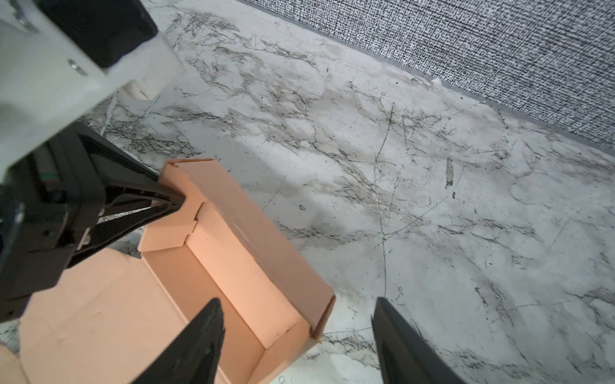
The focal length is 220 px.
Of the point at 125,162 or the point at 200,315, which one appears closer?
the point at 200,315

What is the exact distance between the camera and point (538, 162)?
1.073 feet

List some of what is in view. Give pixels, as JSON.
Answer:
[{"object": "box", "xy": [233, 235]}]

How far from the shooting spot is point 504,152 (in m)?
0.327

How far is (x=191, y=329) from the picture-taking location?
0.075 meters

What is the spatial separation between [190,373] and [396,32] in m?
0.463

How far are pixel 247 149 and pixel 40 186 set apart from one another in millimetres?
205

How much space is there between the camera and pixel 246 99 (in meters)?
0.313

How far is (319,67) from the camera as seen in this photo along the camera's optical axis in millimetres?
350

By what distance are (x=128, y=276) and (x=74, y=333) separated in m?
0.059

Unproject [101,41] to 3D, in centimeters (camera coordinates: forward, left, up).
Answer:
(8.4, 8.2, 5.6)

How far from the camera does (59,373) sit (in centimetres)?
19.2

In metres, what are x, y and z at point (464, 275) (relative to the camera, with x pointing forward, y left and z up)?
(0.259, -0.176, -0.087)

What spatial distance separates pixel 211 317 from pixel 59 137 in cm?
12.1

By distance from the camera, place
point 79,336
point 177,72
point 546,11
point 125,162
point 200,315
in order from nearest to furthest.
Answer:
point 200,315 < point 177,72 < point 125,162 < point 79,336 < point 546,11

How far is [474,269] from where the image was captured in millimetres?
263

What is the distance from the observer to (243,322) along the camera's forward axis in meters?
0.218

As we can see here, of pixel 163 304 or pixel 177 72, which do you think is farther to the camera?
pixel 163 304
